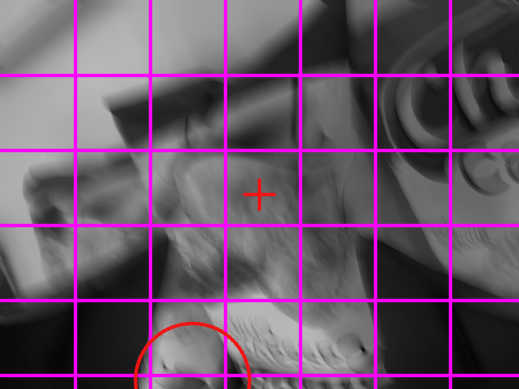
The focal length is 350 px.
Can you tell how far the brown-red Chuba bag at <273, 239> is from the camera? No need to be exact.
The brown-red Chuba bag at <273, 239> is at a depth of 17 centimeters.
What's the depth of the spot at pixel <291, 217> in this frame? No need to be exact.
Along the camera's viewing axis, the spot at pixel <291, 217> is 17 centimeters out.
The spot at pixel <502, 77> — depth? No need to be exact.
In camera coordinates, the spot at pixel <502, 77> has a depth of 14 centimeters.
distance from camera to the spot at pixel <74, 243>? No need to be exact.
The distance between the lens and the spot at pixel <74, 243> is 26 centimeters.
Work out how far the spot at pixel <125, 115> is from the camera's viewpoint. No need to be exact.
Measured from the camera, the spot at pixel <125, 115> is 24 centimeters away.
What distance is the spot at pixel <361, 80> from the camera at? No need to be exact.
The camera is separated from the spot at pixel <361, 80> by 19 centimeters.
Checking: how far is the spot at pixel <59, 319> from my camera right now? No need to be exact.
Along the camera's viewing axis, the spot at pixel <59, 319> is 7 centimeters out.
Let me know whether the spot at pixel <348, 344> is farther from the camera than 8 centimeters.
Yes
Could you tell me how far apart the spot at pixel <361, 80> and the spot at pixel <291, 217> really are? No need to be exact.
The straight-line distance between the spot at pixel <361, 80> and the spot at pixel <291, 217> is 9 centimeters.
